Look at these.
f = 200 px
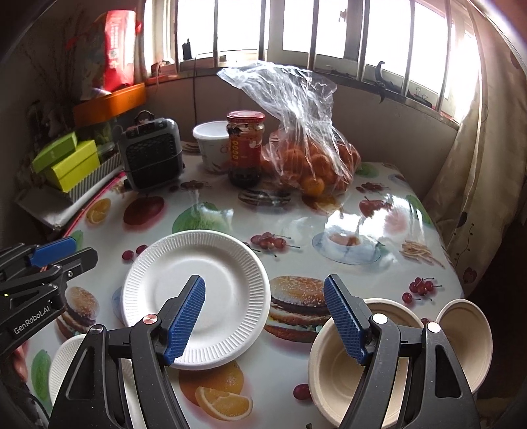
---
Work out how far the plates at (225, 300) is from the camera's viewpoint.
0.216 meters.
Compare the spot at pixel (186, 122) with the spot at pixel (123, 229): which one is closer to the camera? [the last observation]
The spot at pixel (123, 229).
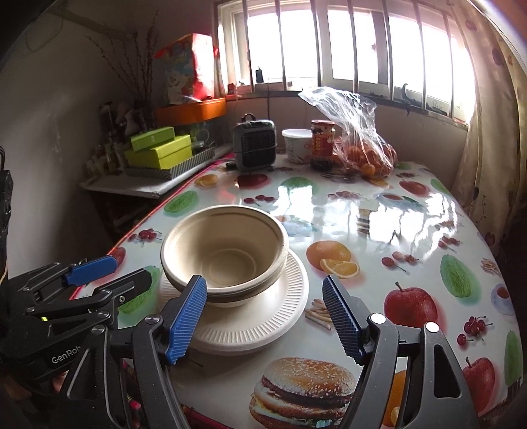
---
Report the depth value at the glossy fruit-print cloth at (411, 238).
0.283 meters.
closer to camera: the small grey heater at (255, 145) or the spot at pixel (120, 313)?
The spot at pixel (120, 313).
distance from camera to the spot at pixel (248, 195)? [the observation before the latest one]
0.357 meters.
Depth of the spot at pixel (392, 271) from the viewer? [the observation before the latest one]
0.246 meters.
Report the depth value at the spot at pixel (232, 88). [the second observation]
0.752 meters.
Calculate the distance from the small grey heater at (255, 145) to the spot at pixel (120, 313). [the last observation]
0.467 meters.
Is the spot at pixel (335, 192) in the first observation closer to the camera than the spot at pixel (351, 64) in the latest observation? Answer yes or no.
Yes.
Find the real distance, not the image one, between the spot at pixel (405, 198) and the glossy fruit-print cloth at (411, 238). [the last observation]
0.156 meters.
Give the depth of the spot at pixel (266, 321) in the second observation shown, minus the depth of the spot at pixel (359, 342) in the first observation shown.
0.121 meters.
